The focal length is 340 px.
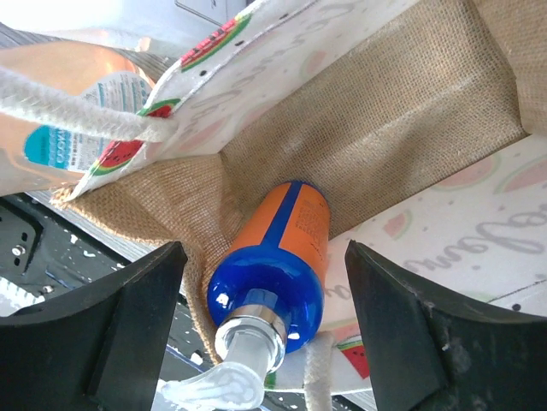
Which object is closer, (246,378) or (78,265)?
(246,378)

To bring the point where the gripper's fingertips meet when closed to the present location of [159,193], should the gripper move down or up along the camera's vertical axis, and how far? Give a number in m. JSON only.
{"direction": "up", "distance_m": 0.026}

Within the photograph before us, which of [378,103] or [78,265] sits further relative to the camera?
[78,265]

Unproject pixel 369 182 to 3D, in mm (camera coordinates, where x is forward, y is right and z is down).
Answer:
(259, 78, -20)

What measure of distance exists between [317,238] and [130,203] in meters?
0.102

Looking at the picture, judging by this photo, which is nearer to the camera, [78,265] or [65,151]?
[65,151]

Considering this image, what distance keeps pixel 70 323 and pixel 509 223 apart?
19.9cm

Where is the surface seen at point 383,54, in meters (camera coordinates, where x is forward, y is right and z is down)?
(0.227, 0.078, -0.105)

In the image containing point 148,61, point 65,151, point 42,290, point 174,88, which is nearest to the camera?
point 174,88

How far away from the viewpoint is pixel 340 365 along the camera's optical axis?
0.160 m

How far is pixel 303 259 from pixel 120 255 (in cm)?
23.8

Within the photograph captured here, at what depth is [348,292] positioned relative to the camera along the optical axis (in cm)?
20.0

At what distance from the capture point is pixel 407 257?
204 mm

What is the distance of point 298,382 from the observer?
15.8 centimetres

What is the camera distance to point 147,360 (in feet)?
0.358

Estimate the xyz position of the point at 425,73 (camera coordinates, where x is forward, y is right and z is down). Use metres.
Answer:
(0.226, 0.106, -0.092)

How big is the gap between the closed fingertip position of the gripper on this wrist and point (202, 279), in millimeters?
48

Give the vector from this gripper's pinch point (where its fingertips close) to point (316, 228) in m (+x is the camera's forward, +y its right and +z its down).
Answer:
(0.055, 0.031, -0.006)

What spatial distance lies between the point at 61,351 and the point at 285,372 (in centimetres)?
12.2

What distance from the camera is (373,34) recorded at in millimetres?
224

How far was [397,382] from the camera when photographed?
9.2 cm

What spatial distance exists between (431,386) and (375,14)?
21.4cm

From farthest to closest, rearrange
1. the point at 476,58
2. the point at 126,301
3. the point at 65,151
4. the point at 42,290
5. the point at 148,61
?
the point at 42,290, the point at 148,61, the point at 476,58, the point at 65,151, the point at 126,301

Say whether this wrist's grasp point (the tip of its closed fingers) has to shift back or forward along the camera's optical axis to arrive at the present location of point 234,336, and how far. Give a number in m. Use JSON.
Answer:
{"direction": "back", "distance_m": 0.021}

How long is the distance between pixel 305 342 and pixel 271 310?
0.029 meters

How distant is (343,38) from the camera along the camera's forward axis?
0.214m

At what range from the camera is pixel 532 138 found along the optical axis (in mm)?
212
